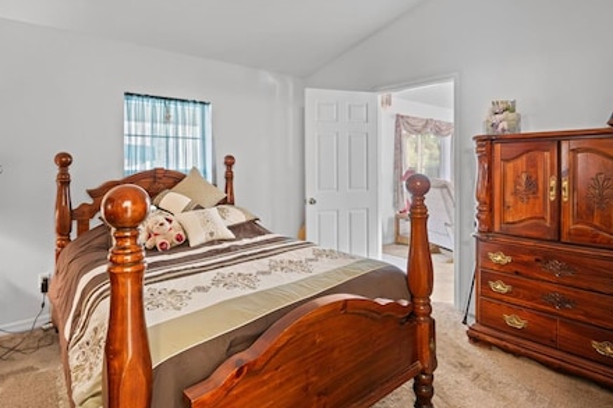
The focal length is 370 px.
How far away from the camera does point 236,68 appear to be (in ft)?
12.2

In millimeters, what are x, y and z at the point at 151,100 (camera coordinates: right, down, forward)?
(-1416, -939, 3148)

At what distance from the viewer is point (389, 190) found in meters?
6.43

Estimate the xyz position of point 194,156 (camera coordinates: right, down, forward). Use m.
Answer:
(-1.10, -0.47, 3.47)

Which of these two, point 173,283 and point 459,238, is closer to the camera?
point 173,283

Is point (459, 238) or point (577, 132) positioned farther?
point (459, 238)

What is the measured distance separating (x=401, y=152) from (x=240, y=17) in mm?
4210

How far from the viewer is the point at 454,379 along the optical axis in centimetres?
243

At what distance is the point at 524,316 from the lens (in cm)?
265

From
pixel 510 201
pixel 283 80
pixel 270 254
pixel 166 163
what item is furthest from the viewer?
pixel 283 80

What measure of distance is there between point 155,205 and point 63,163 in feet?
2.39

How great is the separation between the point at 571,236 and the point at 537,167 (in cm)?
45

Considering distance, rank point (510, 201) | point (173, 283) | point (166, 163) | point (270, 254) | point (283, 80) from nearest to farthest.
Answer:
point (173, 283) → point (270, 254) → point (510, 201) → point (166, 163) → point (283, 80)

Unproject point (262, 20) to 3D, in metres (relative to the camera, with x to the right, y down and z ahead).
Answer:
(-0.40, -1.64, 3.12)

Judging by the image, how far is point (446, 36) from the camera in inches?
131

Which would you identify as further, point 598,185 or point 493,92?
point 493,92

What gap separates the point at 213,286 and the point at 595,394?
2218 millimetres

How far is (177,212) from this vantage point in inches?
108

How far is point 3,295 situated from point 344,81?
3719 mm

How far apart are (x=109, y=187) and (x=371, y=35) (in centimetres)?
298

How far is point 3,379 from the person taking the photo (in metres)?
2.12

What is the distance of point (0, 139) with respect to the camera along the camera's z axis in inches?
96.0

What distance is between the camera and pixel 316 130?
370 cm
